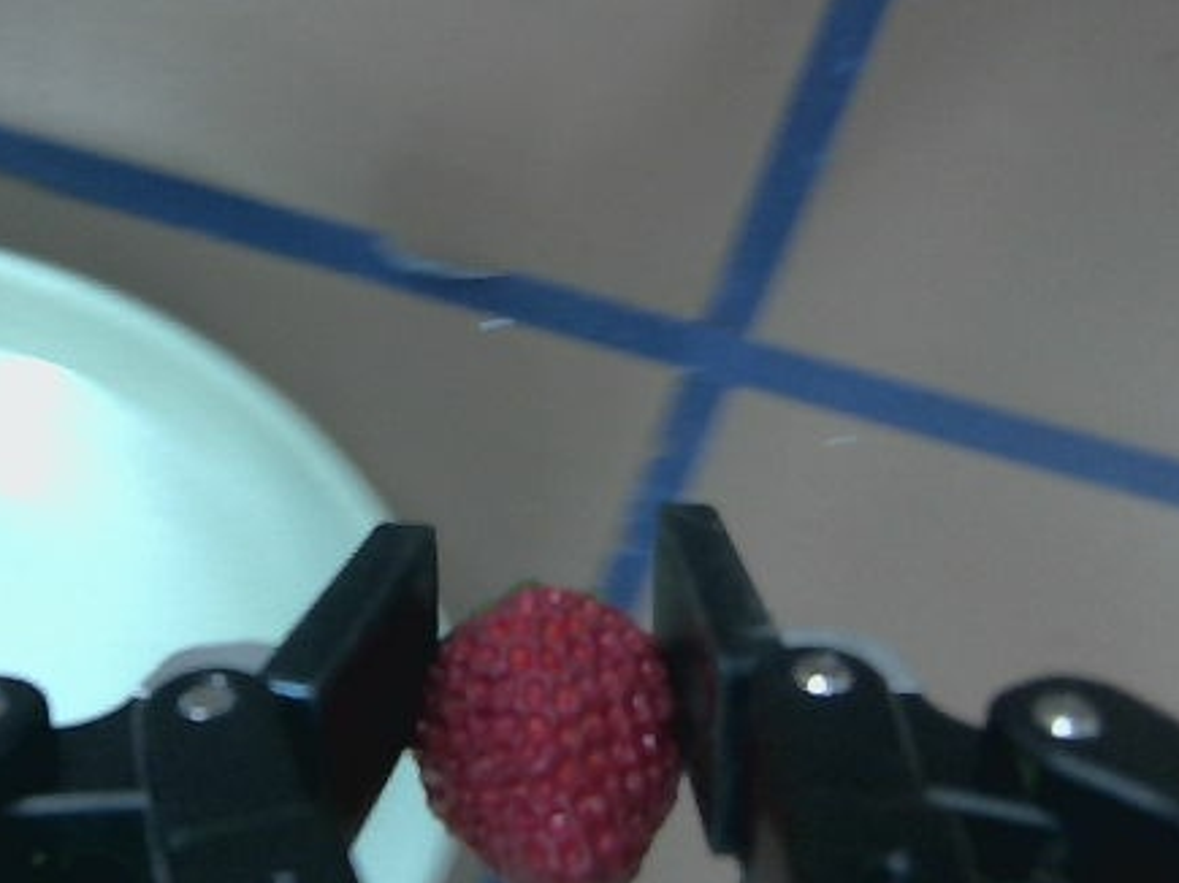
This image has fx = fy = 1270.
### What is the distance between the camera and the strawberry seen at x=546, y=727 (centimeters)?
12.6 centimeters

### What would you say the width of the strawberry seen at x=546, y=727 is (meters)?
0.027 meters

